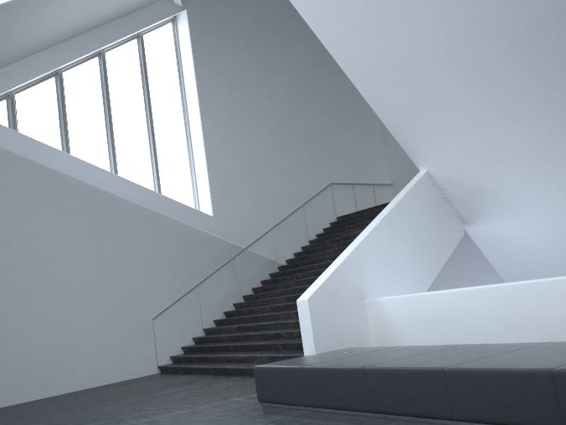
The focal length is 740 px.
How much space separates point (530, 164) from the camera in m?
14.1

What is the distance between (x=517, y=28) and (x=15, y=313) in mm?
11201

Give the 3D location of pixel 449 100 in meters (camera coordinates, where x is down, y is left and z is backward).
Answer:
(-2.09, -3.10, -13.71)

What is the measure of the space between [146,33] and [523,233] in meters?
11.1

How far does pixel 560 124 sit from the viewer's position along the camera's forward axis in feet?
40.6

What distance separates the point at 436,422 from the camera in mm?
6547

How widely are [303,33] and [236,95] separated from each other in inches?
168

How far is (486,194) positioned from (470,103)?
3486mm

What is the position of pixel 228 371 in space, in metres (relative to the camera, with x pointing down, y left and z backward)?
(3.08, 1.06, -14.63)

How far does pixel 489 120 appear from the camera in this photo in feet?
44.4

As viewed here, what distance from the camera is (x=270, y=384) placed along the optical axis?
354 inches

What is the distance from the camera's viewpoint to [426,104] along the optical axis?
1432cm

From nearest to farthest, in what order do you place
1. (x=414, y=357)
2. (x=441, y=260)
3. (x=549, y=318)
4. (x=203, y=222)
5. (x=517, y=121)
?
(x=414, y=357), (x=549, y=318), (x=517, y=121), (x=441, y=260), (x=203, y=222)

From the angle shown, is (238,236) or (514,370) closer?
(514,370)

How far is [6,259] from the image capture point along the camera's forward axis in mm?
15554

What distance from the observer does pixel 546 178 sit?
1423 cm

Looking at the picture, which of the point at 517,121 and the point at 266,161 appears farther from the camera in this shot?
the point at 266,161

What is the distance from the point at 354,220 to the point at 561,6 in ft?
40.1

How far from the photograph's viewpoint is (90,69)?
1861 cm

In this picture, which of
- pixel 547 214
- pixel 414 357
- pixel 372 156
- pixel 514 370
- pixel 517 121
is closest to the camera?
pixel 514 370

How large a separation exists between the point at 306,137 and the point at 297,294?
7.59 metres

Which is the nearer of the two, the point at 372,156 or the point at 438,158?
the point at 438,158

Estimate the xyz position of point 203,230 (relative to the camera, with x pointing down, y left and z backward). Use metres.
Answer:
(0.45, 2.10, -19.55)
